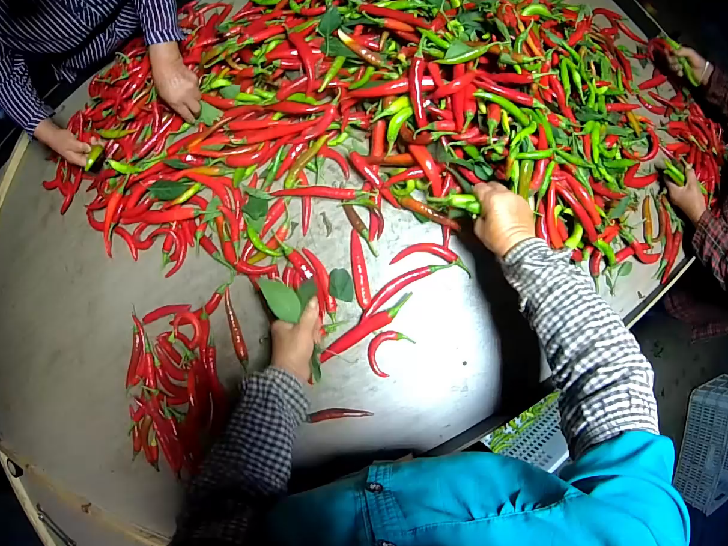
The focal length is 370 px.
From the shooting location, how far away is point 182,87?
556 mm

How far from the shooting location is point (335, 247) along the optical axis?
0.610m

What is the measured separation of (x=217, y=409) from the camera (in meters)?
0.580

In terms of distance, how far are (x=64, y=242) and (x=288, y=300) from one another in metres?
0.615

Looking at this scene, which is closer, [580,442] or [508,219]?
[580,442]

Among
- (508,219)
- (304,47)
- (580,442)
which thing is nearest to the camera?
(580,442)

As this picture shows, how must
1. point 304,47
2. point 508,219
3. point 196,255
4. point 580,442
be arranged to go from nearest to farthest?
1. point 580,442
2. point 508,219
3. point 304,47
4. point 196,255

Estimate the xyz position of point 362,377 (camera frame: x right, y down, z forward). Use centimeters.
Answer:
(-0.1, 16.8, 58.0)

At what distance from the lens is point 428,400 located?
57.1 centimetres

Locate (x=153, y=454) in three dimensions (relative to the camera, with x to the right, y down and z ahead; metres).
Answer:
(-0.395, 0.353, 0.562)

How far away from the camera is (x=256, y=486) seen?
0.342 meters

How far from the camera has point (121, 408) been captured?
0.579 meters

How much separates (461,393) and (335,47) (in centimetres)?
62.2

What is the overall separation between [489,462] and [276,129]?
0.587 metres

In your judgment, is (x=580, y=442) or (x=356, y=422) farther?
(x=356, y=422)

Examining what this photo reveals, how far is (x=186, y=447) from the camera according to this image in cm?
54.8

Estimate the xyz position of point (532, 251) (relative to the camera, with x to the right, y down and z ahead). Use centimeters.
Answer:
(20.4, -2.5, 41.4)

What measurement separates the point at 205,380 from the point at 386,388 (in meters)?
0.301

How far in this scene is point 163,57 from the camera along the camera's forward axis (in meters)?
0.514

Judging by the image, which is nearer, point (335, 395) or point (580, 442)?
point (580, 442)

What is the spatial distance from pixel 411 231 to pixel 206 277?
36.6 cm

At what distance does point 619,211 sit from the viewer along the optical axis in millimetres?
487

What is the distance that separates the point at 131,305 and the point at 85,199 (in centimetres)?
29.5
